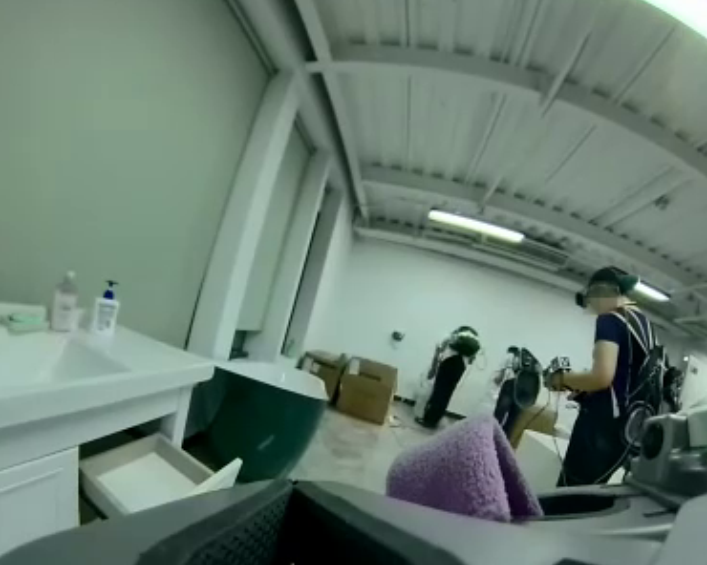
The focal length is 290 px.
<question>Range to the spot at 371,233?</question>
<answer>~15.2 ft</answer>
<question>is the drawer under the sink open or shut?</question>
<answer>pulled open</answer>
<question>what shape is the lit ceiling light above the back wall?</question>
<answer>a long, thin strip</answer>
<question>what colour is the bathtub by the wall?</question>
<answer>it's dark green on the outside.</answer>
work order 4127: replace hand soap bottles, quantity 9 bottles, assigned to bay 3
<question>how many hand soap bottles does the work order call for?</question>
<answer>9 bottles</answer>
